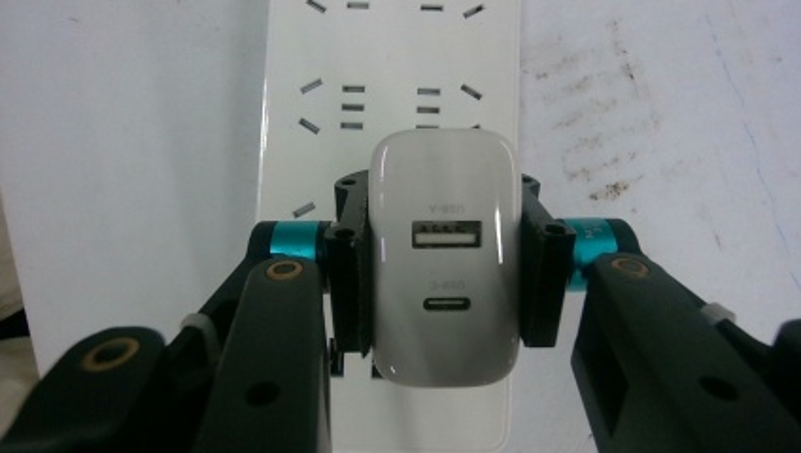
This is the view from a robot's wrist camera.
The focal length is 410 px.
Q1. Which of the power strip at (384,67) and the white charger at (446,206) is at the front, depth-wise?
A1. Of the power strip at (384,67) and the white charger at (446,206), the one in front from the camera's view is the white charger.

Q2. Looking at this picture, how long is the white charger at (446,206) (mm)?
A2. The actual length of the white charger at (446,206) is close to 60 millimetres.

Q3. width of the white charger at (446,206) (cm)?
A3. The white charger at (446,206) is roughly 3.2 centimetres across.

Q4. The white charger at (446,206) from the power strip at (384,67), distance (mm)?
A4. The white charger at (446,206) and the power strip at (384,67) are 68 millimetres apart.

